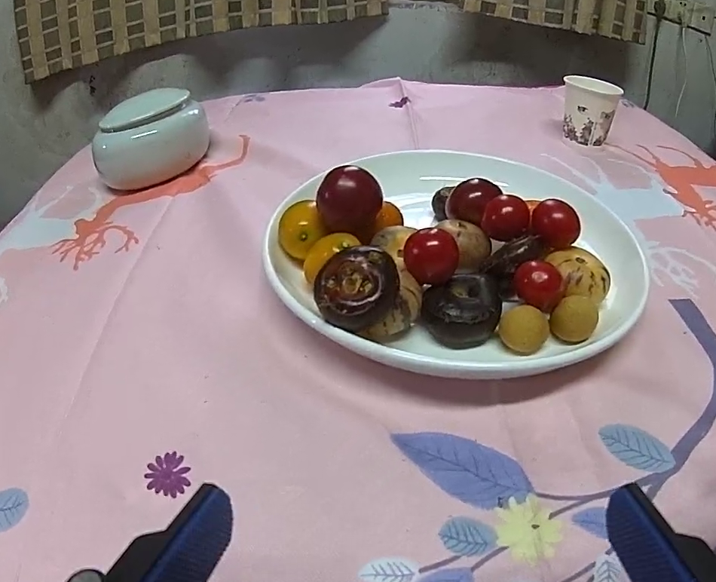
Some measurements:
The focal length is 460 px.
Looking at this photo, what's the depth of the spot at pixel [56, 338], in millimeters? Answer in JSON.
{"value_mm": 280}

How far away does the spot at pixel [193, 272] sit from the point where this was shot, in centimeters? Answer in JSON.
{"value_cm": 32.7}

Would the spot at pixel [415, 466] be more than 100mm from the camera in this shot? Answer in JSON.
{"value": true}

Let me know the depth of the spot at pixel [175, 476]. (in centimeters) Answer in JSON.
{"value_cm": 20.3}

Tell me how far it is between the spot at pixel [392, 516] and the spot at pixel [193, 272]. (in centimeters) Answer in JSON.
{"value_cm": 22.6}

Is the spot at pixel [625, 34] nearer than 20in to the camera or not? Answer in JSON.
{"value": false}

